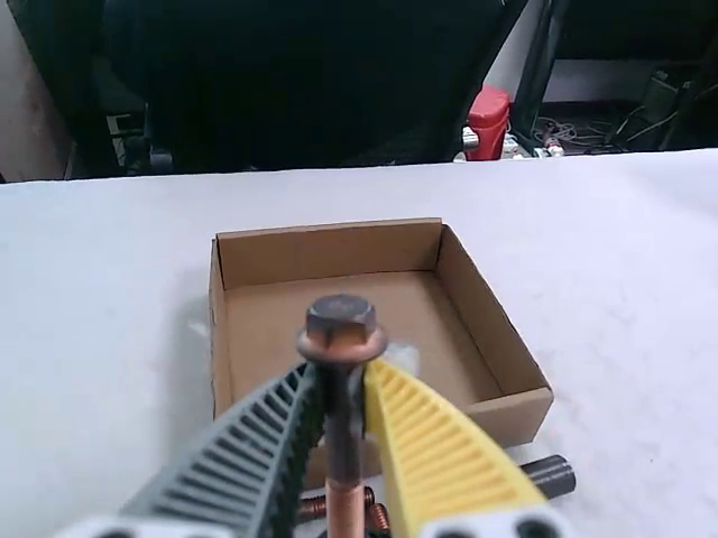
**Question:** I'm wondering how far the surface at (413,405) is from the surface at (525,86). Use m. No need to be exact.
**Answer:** About 2.25 metres apart.

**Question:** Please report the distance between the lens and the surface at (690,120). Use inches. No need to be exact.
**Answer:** I'd estimate 84 inches.

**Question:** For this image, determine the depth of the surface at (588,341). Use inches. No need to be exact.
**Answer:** 13 inches, roughly.

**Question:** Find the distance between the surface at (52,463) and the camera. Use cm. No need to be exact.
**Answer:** About 24 centimetres.

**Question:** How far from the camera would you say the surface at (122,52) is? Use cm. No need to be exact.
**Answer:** Around 62 centimetres.

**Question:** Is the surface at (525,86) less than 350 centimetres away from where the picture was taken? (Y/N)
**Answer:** Y

